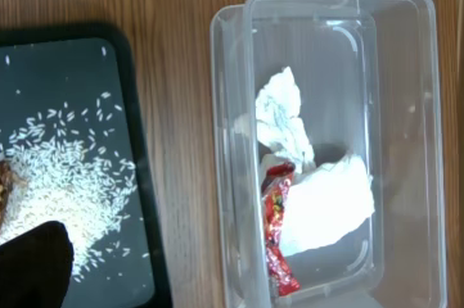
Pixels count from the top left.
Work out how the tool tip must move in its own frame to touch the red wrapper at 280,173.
right: 0.7 centimeters, down: 15.6 centimeters, forward: 24.0 centimeters

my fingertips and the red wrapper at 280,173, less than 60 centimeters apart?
yes

